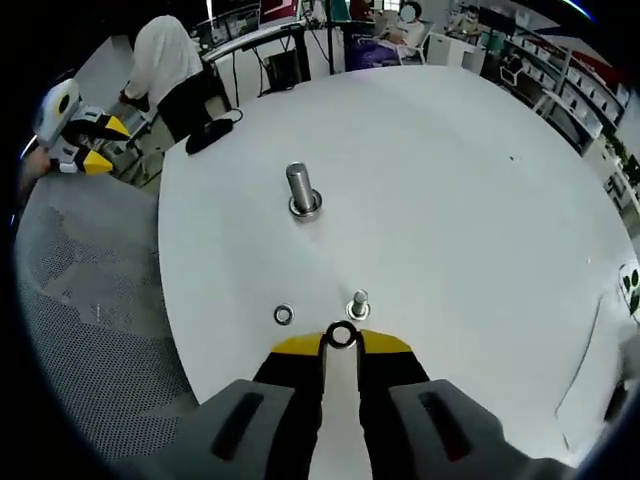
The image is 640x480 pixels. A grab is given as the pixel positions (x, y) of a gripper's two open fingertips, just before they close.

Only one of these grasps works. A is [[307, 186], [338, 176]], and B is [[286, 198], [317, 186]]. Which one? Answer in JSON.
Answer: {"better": "B", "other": "finger_hits_object"}

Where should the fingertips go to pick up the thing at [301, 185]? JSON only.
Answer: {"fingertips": [[281, 197], [321, 184]]}

